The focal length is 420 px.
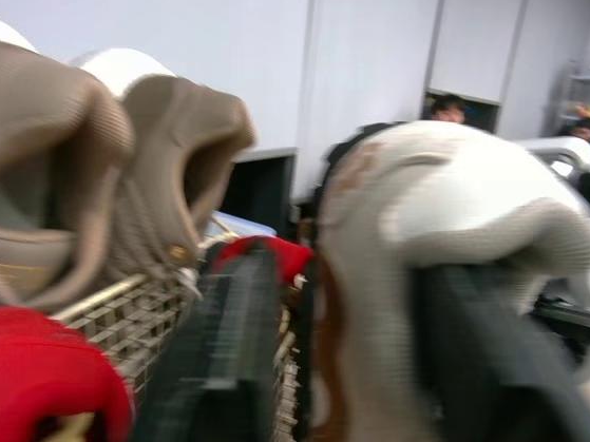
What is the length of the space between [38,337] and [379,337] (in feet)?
0.302

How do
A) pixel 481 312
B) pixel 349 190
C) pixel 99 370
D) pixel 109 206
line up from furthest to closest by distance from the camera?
pixel 109 206 → pixel 99 370 → pixel 349 190 → pixel 481 312

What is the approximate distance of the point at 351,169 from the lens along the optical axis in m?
0.090

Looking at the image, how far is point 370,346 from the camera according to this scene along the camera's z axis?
0.078 m

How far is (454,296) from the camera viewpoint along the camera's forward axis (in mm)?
65

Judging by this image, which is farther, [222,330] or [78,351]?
[78,351]

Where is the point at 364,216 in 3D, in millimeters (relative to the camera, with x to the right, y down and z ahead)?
(14, -1, 81)

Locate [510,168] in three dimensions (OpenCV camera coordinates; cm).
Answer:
(4.2, -1.0, 8.1)

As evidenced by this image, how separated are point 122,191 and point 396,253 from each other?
187 millimetres

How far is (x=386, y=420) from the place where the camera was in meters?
0.079

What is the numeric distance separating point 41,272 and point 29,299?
0.036 feet

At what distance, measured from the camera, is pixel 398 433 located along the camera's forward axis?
0.078 metres

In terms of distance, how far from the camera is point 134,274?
0.724 ft

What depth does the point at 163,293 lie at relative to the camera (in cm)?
23.5

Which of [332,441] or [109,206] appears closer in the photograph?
[332,441]

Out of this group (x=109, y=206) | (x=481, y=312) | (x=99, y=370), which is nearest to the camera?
(x=481, y=312)

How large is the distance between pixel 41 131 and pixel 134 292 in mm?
102

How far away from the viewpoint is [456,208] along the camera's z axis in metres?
0.073

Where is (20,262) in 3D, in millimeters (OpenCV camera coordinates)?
(-106, 16, 158)

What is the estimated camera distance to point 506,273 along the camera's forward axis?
77 millimetres

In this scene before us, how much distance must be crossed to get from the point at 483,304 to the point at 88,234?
17.0cm

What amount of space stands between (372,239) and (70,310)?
0.536 ft

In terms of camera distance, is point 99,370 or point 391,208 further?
point 99,370
